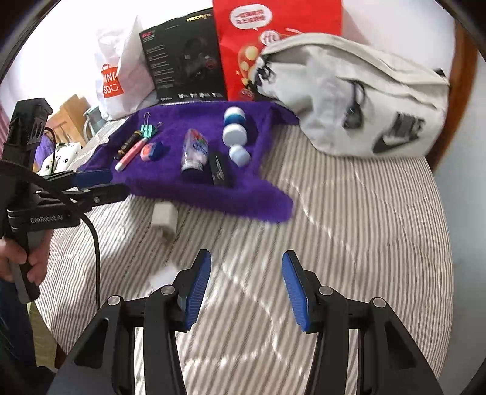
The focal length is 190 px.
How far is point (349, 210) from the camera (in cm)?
20.8
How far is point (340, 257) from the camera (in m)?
0.179
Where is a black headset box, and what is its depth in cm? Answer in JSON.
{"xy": [184, 65], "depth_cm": 32.0}
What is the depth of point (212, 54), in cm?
29.1
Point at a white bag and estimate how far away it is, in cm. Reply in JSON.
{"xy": [358, 100], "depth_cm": 17.2}
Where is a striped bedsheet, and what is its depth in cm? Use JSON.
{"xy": [367, 224], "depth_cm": 19.5}
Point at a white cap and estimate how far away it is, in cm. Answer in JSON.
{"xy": [233, 133], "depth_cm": 25.5}
